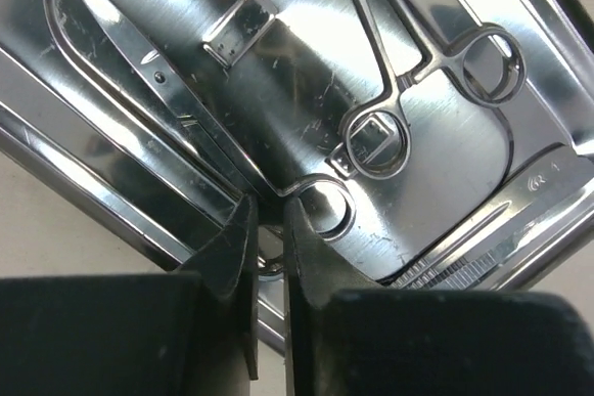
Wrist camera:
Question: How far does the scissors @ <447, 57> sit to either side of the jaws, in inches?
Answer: 2.4 in to the right

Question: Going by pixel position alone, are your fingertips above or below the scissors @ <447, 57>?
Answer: below

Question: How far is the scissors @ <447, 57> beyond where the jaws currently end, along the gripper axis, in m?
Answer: 0.034 m

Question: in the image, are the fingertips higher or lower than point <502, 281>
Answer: higher

